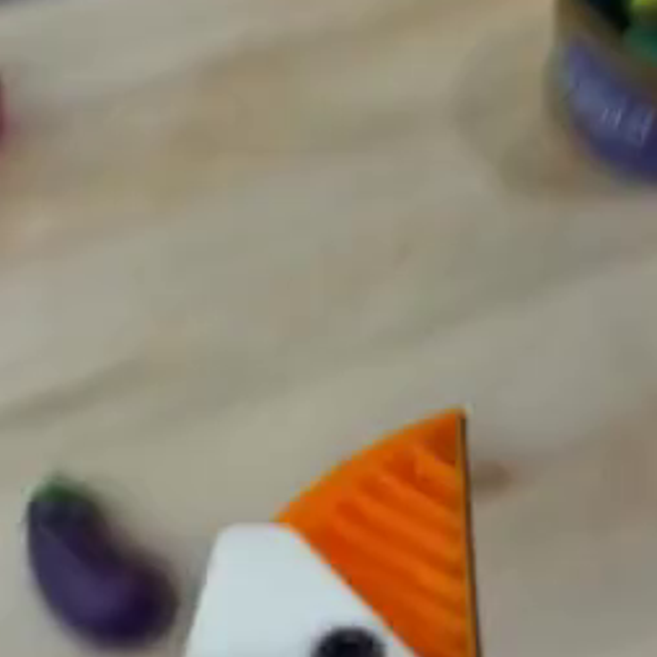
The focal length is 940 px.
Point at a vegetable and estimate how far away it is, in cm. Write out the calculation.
Location: (96, 567)
Edges: (27, 508), (157, 638)
Apparent size = √((157 - 27)² + (638 - 508)²) = 184 px
Real size ≈ 8.4 cm
Depth = focal length · real size / apparent size = 940 · 8.4 / 184 = 42.9 cm
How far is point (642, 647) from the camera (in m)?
0.428
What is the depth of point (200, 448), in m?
0.465
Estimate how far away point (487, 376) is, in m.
0.484
